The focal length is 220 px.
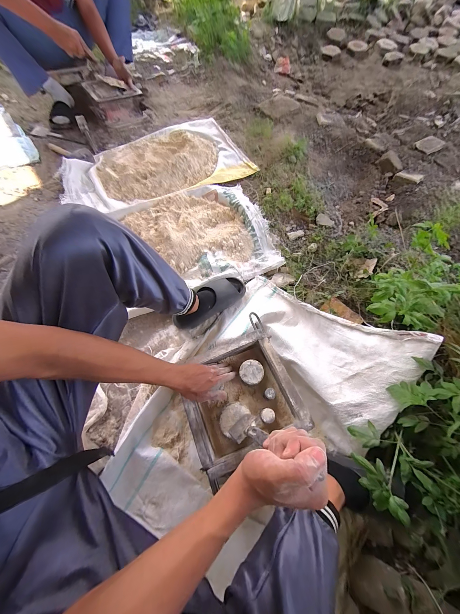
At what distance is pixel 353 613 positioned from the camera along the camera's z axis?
1.376ft

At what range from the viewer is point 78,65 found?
1125 millimetres

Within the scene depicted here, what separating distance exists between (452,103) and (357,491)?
1976 millimetres

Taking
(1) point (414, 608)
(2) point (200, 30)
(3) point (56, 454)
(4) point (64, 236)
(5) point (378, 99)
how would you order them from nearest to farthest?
(4) point (64, 236)
(3) point (56, 454)
(1) point (414, 608)
(2) point (200, 30)
(5) point (378, 99)

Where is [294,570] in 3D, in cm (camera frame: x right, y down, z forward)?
(8.4, 34.3, 28.9)

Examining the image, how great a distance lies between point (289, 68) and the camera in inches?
76.52

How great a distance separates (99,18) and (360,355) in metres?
1.76

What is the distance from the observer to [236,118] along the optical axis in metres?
1.23

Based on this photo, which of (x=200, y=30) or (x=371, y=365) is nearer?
(x=371, y=365)

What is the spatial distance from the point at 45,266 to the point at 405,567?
0.85 m

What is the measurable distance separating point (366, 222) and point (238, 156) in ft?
2.12

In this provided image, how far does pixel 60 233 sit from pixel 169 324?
0.48 meters

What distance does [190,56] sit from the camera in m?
1.53

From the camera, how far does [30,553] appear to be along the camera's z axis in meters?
0.27

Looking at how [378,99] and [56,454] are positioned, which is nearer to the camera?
[56,454]

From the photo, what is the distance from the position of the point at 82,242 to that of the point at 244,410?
0.44 metres

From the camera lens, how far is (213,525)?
0.22m

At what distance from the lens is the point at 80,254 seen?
0.28 m

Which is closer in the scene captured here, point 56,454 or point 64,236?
point 64,236

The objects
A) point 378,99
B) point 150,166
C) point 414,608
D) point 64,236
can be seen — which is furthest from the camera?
point 378,99

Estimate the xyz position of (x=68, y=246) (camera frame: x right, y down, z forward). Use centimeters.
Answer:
(-19.6, -7.3, 27.0)

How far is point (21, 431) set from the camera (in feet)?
1.01

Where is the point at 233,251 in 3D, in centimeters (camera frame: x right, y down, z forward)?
(1.4, -21.3, 84.7)
